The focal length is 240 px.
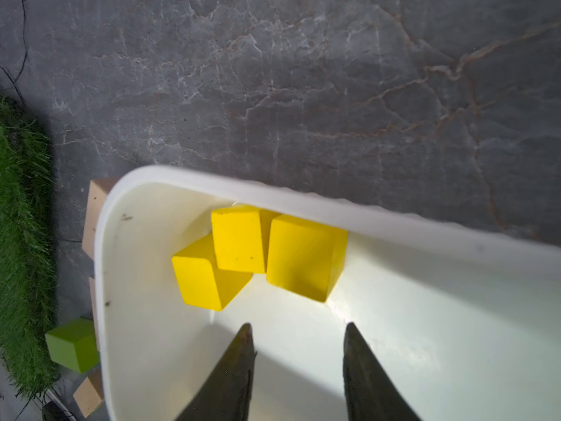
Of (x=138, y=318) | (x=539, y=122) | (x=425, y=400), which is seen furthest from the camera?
(x=138, y=318)

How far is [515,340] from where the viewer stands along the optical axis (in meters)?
0.094

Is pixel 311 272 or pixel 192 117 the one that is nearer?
pixel 311 272

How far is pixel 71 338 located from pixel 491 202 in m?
0.351

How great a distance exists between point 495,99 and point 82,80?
288 millimetres

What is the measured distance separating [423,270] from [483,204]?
3.7cm

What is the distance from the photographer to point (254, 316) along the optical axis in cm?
16.2

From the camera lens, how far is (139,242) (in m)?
0.124

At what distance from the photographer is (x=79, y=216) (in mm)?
252

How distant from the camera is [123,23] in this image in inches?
6.92

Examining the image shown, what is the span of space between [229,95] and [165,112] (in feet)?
0.187

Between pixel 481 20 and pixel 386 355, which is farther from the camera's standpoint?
pixel 386 355

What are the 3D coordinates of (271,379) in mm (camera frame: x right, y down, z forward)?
(-6, 108, 165)

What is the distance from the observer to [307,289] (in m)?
0.103

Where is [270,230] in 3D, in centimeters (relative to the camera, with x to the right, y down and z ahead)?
(-0.4, 0.8, 10.6)

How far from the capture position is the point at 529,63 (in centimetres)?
8.0

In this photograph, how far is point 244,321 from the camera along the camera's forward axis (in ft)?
0.550

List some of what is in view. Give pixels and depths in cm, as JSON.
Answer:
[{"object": "green block", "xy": [72, 344], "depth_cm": 23.9}]
